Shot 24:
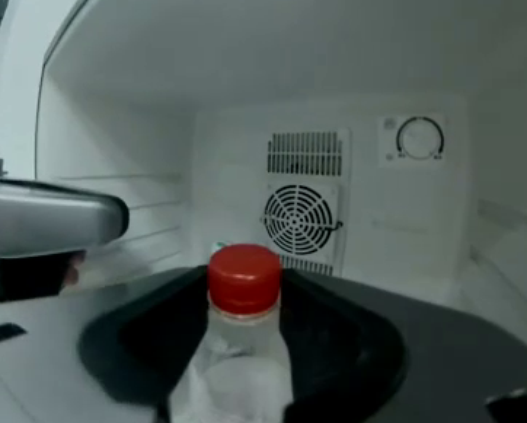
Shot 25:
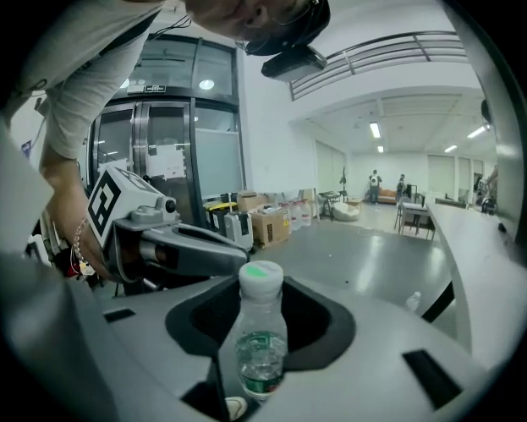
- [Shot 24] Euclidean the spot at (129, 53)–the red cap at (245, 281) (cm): 16.4
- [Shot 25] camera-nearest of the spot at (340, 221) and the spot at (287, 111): spot at (287, 111)
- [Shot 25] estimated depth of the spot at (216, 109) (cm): 207.9
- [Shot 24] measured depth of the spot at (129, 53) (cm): 11.1
